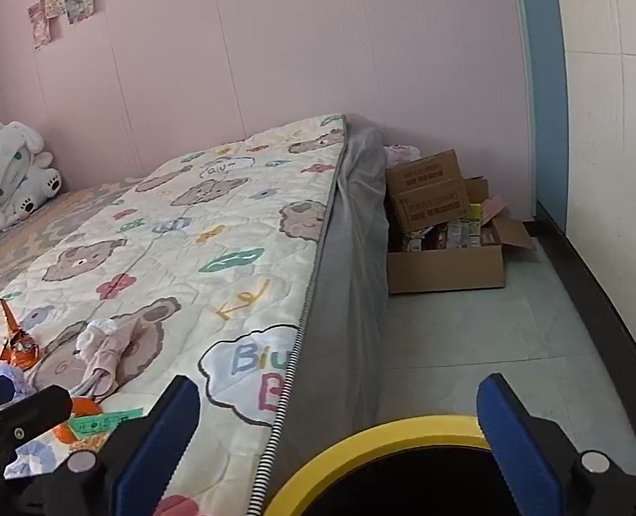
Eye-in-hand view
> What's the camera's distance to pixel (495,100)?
approximately 1.41 meters
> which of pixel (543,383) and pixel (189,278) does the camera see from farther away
pixel (543,383)
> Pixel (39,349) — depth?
approximately 0.50 meters
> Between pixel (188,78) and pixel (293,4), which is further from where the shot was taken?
pixel (188,78)
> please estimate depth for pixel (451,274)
approximately 1.39 meters
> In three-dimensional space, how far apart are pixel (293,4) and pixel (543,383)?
approximately 1.60 meters
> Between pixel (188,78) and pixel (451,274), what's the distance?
approximately 1.39 meters
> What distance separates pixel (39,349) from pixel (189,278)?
approximately 0.27 meters
